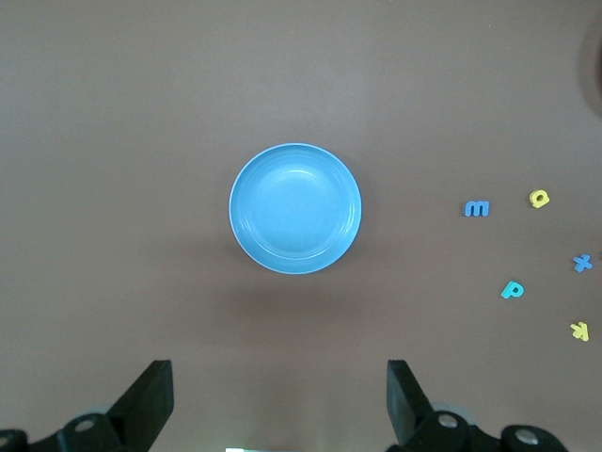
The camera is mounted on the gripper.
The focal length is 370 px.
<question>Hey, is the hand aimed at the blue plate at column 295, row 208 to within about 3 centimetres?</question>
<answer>no</answer>
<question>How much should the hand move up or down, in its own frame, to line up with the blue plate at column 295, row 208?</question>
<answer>6 centimetres up</answer>
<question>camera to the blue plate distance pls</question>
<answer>approximately 56 centimetres</answer>
